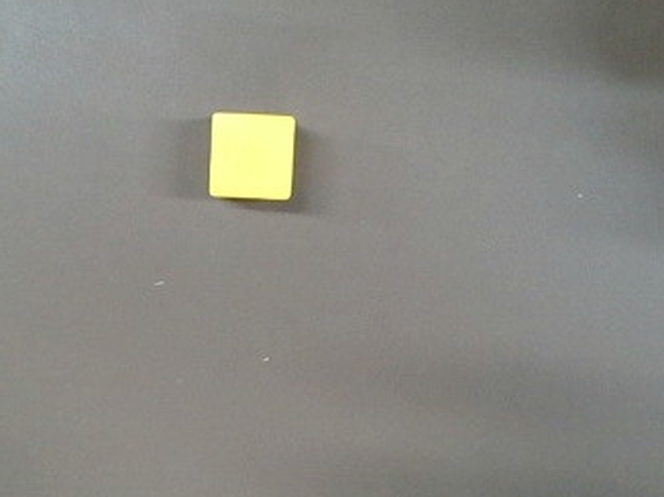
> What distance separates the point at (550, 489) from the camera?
About 0.562m
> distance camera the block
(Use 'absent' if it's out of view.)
About 0.473m
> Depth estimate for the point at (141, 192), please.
About 0.512m
